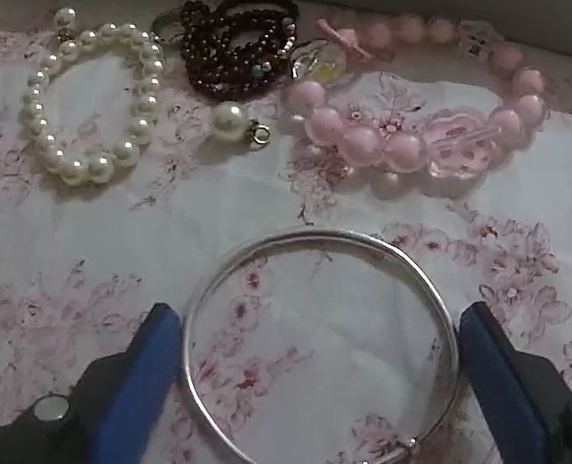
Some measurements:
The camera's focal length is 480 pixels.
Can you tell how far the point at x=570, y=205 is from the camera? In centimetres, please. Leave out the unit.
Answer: 13.4
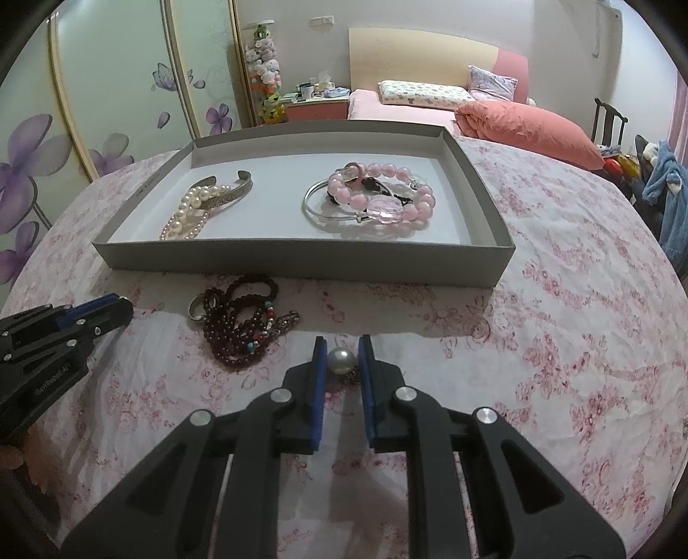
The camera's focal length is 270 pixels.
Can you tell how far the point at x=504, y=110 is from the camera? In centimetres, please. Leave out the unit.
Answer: 80.9
